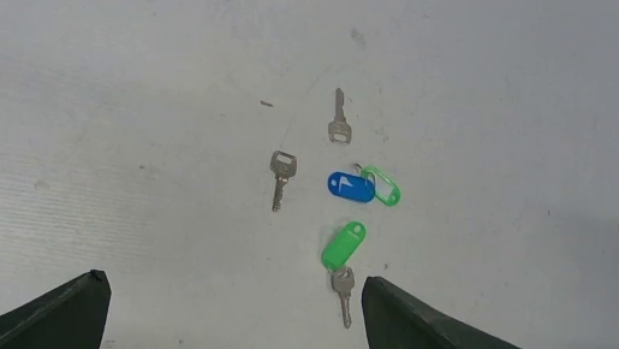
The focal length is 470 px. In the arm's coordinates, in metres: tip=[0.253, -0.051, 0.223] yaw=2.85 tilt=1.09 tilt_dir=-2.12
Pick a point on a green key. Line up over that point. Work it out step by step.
Green key: pixel (343, 246)
Spot straight below the gripper: (117, 291)
Error right in the picture ~ 0.187 m
Error up in the picture ~ 0.041 m
Picture right, in the arm's axes = (cos(yaw), sin(yaw)) = (cos(2.85), sin(2.85)) = (-0.958, 0.287)
Picture up, in the arm's axes = (-sin(yaw), cos(yaw)) = (-0.287, -0.958)
Move = error right * picture right + error up * picture up = 0.187 * (-0.958, 0.287) + 0.041 * (-0.287, -0.958) = (-0.191, 0.014) m
New position = tip + move = (0.253, -0.051) + (-0.191, 0.014) = (0.062, -0.037) m
Distance to move = sqrt((-0.191)**2 + 0.014**2) = 0.192 m
Already lined up (within 0.02 m)? 0.192 >= 0.02, so no
